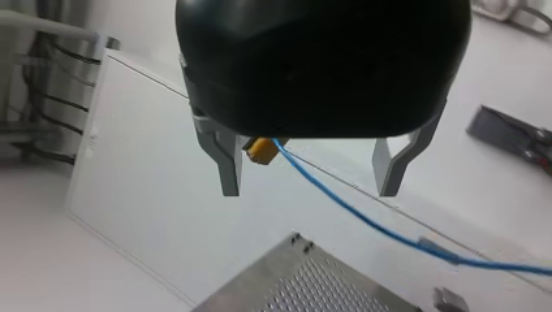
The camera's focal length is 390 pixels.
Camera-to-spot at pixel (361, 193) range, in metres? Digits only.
1.16
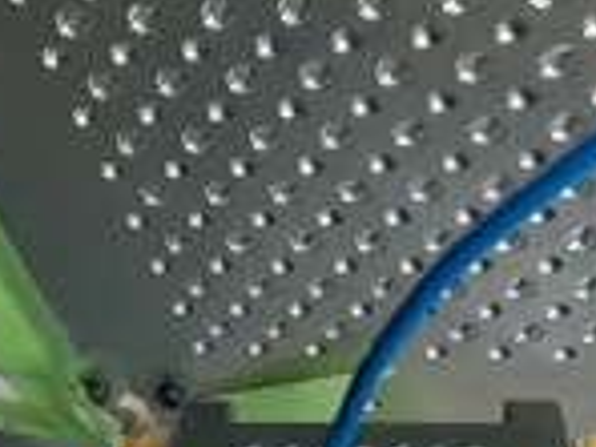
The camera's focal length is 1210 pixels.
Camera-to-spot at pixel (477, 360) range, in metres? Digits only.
0.38
